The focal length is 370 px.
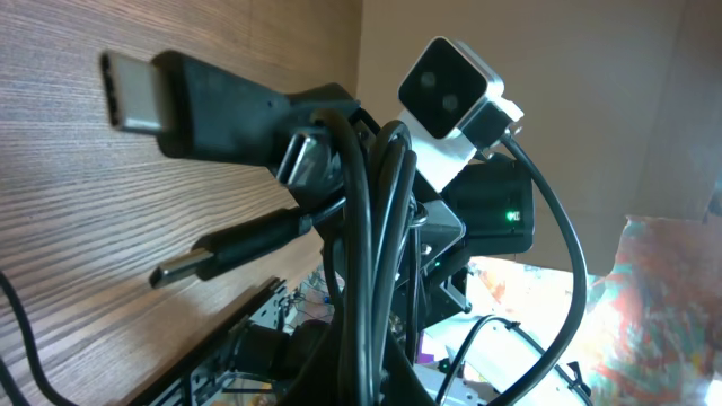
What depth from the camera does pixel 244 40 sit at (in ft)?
1.45

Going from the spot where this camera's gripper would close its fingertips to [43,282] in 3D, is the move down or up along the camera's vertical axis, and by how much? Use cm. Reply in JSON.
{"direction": "down", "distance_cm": 2.3}

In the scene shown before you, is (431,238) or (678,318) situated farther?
(678,318)

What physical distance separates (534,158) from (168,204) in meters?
0.78

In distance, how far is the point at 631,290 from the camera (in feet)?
9.22

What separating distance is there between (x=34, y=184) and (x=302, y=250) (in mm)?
494

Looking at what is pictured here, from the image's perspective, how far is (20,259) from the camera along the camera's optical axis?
24.4cm

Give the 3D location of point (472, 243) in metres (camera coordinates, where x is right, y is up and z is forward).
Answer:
(0.085, -0.030, 0.283)

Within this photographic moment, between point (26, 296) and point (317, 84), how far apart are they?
528 mm

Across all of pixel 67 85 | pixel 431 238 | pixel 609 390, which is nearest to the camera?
pixel 431 238

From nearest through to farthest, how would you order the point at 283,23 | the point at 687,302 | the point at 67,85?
the point at 67,85, the point at 283,23, the point at 687,302

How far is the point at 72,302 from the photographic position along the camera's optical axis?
283 mm

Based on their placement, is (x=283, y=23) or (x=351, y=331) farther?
(x=283, y=23)

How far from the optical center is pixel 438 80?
7.31 inches

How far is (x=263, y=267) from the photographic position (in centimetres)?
57.1

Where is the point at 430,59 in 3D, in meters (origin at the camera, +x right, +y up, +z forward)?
(0.035, 0.073, 0.185)

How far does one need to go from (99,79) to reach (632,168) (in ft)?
3.21

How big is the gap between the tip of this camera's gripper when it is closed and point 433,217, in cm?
9.5

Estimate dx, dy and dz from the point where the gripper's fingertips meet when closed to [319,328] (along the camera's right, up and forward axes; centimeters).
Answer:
(-5.2, -12.4, 36.6)

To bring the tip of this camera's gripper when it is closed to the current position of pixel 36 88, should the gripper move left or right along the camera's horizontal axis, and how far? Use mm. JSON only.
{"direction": "left", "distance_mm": 213}

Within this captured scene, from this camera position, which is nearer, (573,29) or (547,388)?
(547,388)

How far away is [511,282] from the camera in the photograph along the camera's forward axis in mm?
2887

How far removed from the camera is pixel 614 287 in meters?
2.84

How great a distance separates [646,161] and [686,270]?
264.5 cm

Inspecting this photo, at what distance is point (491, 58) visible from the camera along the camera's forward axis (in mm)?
826

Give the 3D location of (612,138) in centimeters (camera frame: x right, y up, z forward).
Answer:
(56.2, 14.8, 81.4)

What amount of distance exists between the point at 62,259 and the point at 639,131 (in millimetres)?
1009
